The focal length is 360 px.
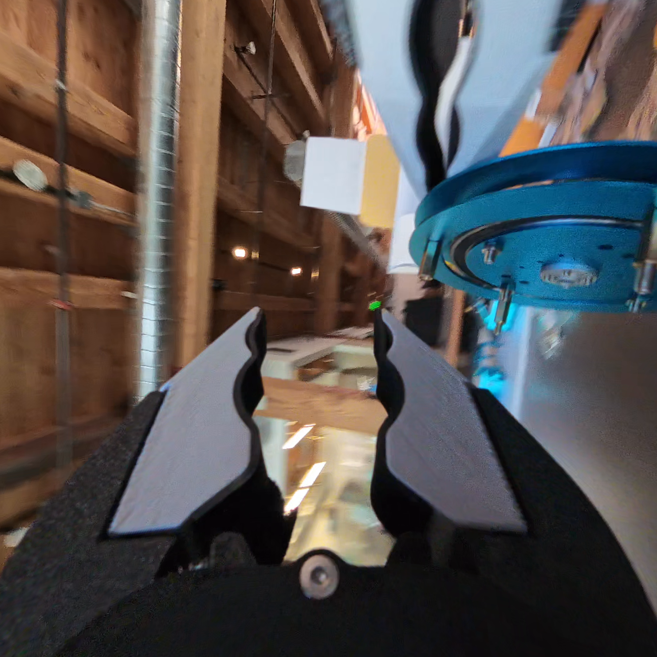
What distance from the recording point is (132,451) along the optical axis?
2.89 inches

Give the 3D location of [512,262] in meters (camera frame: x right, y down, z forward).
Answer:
(0.075, -0.026, 0.148)

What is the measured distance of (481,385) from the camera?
45.3 centimetres

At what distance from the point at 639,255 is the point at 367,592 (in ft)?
0.37

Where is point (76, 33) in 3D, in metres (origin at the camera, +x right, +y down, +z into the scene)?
(-1.792, -2.075, 2.626)

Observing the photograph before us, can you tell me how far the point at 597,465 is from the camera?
8.12 inches

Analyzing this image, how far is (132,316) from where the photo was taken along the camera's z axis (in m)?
3.35

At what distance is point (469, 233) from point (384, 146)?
1380mm

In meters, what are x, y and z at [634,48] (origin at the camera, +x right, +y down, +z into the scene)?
(0.191, -0.174, 0.235)

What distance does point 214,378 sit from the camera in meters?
0.09

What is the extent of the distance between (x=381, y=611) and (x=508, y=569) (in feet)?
0.07

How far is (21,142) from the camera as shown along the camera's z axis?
232.9cm

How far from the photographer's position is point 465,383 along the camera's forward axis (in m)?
0.10

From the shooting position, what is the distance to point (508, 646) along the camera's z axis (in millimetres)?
43

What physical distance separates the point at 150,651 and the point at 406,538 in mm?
39

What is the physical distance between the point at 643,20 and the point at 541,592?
12.92 inches

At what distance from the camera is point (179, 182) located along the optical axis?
3047mm
